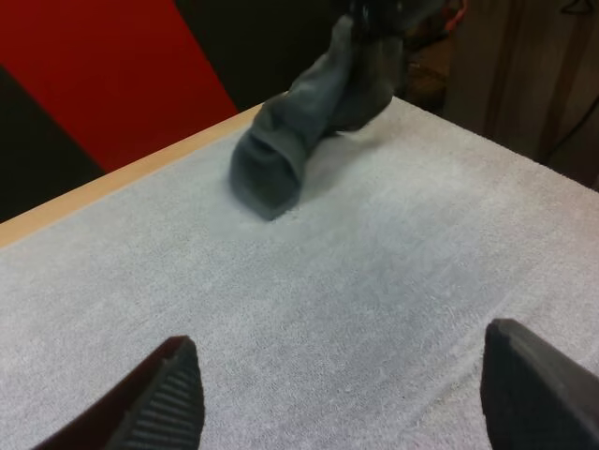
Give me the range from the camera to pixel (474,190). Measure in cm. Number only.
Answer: 64
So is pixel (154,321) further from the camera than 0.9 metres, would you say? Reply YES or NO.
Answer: NO
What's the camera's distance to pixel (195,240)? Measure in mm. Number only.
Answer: 592
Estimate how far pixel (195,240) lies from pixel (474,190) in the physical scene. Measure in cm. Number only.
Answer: 31
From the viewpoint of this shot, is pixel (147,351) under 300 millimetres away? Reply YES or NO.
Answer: NO
